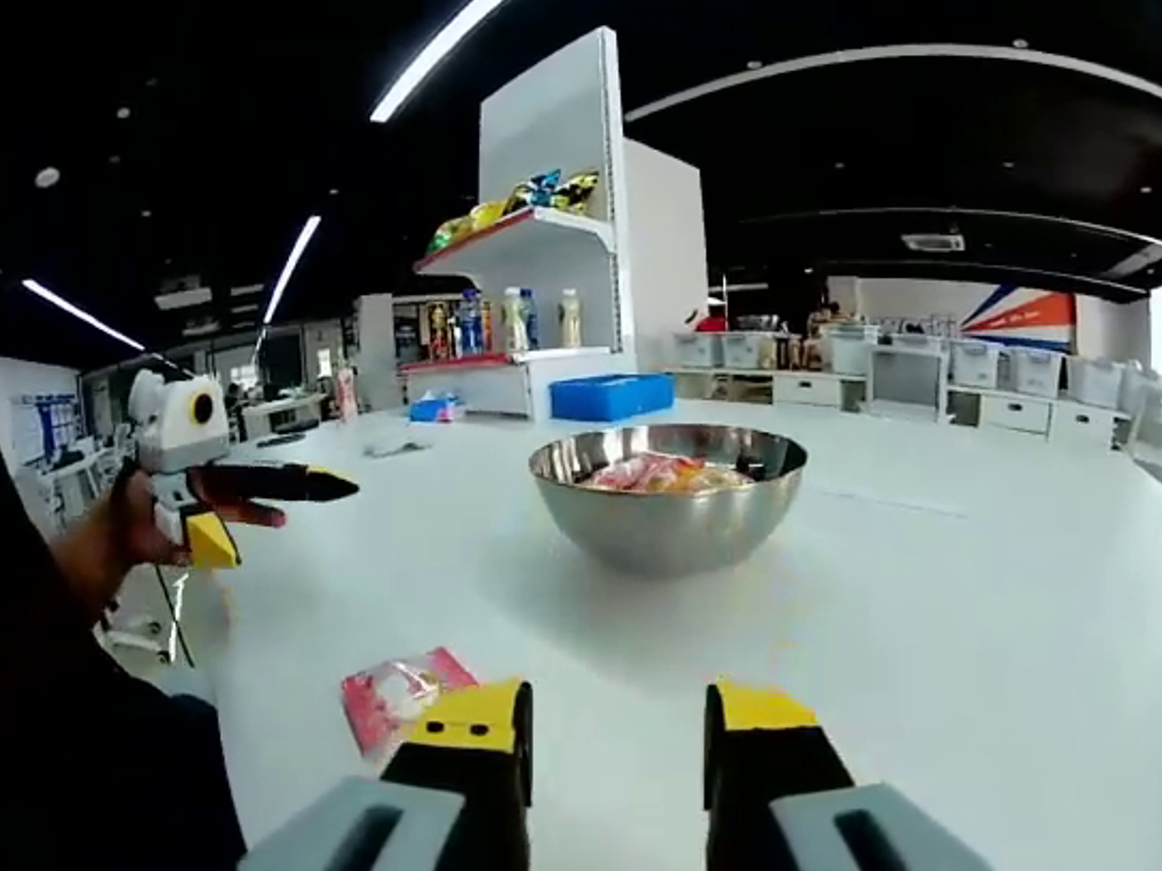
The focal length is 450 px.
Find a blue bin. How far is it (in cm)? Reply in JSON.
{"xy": [613, 396], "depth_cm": 99.4}
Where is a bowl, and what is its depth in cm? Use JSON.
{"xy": [651, 536], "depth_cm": 25.4}
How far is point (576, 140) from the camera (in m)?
1.165
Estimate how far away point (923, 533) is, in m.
0.347
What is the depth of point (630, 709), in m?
0.199
